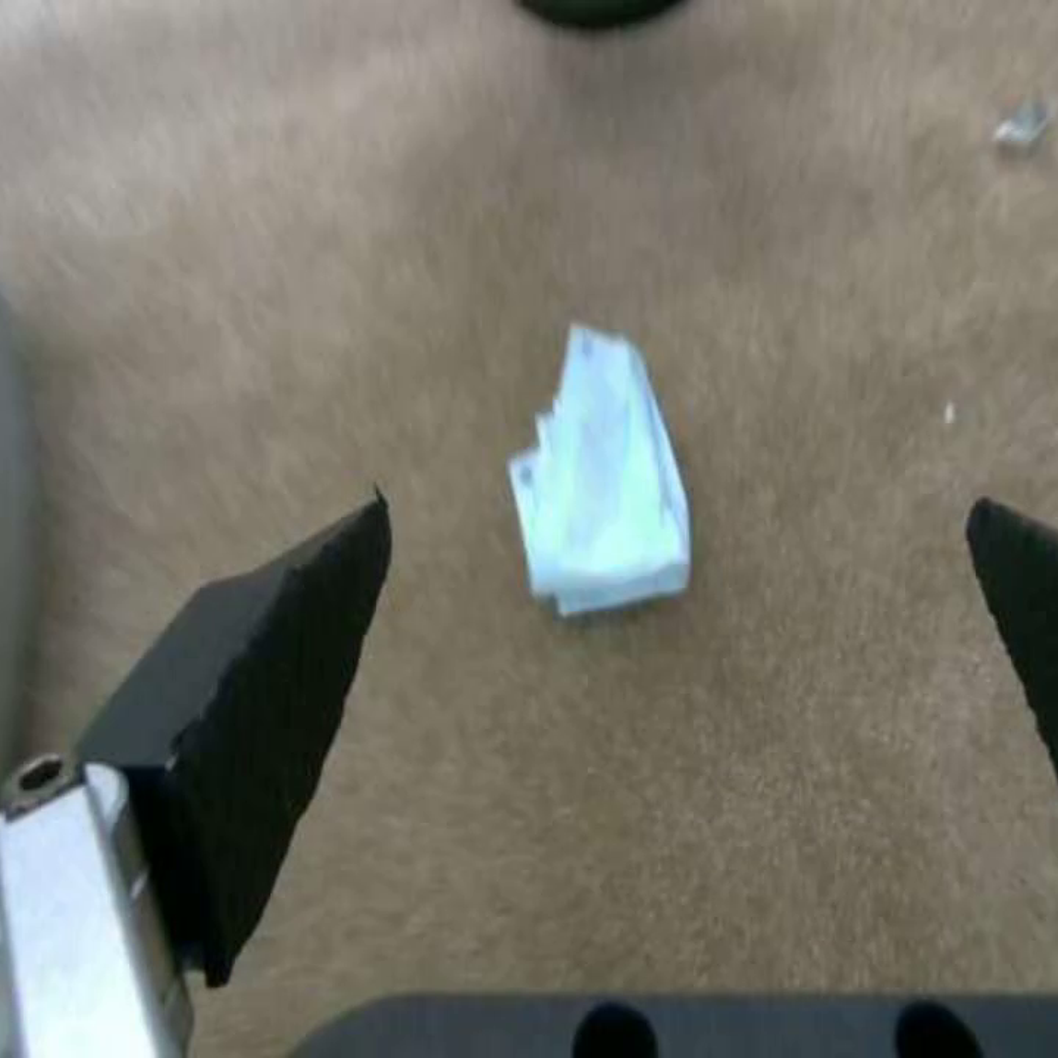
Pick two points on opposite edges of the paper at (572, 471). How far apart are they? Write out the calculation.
True span ≈ 7.7 cm
Edge pixels: (510, 483), (673, 453)
Span in pixels = √((673 - 510)² + (483 - 453)²) = 166 px
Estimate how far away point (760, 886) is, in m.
0.26
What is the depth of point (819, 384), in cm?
34.5
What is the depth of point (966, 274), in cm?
36.6
